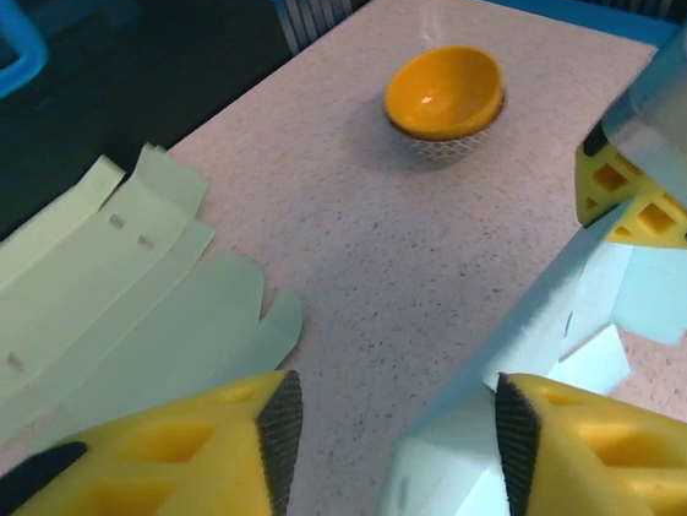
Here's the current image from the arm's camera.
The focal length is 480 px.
In the direction the gripper is pointing, how far off is the orange bowl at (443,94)?
Measured along the approach axis, the fingertips are short of the orange bowl by 0.426 metres.
Does the extended centerline of the gripper come within 0.02 metres of the orange bowl?
No
